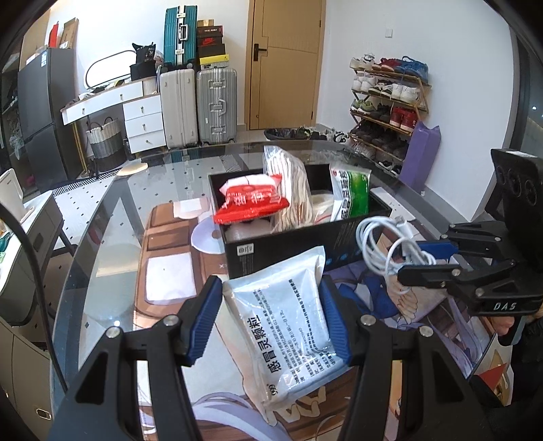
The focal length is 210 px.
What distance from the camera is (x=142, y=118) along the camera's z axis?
133.4cm

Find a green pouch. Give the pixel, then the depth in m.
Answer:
[353,193], 0.200 m

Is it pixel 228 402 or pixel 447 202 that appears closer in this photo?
pixel 228 402

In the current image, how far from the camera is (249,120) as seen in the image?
218.5 centimetres

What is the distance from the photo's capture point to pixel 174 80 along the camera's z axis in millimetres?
1239

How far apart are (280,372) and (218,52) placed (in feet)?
6.660

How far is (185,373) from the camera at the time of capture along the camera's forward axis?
0.128 meters

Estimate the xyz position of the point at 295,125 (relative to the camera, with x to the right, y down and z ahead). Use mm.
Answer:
(321, -1275, 2424)

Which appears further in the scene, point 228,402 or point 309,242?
point 309,242

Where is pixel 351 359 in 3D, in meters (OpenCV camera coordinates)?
(0.030, 0.049, 0.061)

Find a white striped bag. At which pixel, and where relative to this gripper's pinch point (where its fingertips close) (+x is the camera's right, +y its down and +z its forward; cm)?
[288, 190], offset (1.8, -6.9, 7.2)

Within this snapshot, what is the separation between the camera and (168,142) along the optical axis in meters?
1.571

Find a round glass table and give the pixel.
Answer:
[102,210]

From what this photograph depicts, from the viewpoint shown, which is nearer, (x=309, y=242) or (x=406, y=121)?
(x=309, y=242)

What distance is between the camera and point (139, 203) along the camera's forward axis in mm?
315

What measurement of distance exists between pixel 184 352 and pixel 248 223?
12.7 centimetres

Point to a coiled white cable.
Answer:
(384, 244)

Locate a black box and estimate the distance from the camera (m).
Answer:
[288, 244], 0.169 m

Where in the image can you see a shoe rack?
(387, 102)

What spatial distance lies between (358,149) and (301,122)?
1.019 m

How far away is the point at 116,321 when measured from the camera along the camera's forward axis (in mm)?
152

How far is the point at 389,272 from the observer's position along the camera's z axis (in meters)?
0.144

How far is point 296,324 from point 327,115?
263.4 cm
